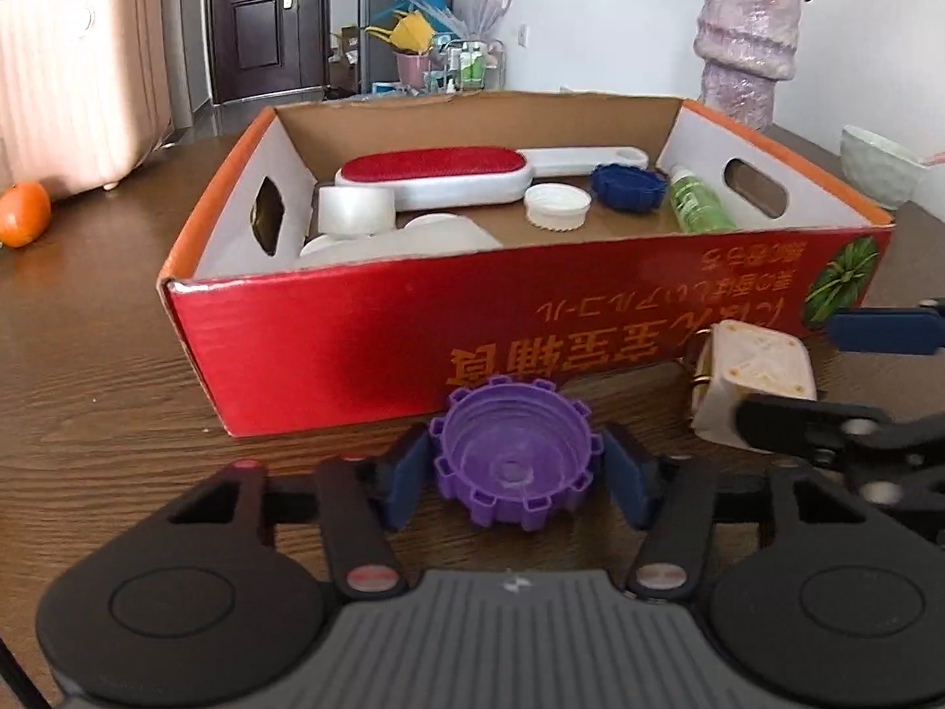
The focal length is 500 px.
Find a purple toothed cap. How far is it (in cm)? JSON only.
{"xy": [516, 457], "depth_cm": 14.5}
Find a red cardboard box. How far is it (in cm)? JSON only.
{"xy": [404, 348], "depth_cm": 15.5}
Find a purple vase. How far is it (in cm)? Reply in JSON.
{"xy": [750, 31], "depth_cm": 46.8}
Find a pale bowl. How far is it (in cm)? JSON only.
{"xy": [882, 166], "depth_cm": 40.8}
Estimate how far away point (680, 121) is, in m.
0.38
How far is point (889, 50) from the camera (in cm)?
46.8
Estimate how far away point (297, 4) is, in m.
3.46
